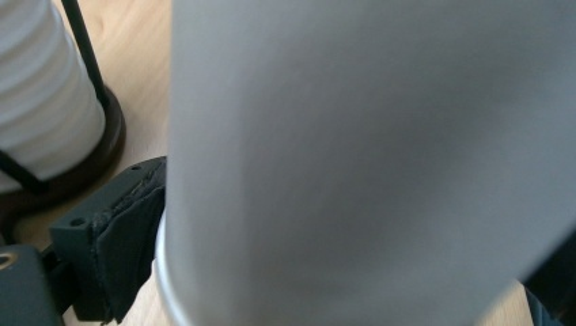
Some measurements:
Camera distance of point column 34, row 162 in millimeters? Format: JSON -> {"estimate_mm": 140}
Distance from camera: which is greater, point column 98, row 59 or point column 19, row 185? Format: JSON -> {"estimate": "point column 98, row 59"}
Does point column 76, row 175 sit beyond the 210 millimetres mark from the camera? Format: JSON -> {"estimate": false}
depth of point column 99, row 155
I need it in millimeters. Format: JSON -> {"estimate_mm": 168}
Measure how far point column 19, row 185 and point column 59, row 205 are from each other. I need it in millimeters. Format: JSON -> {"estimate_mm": 20}
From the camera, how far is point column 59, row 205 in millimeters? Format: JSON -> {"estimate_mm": 157}
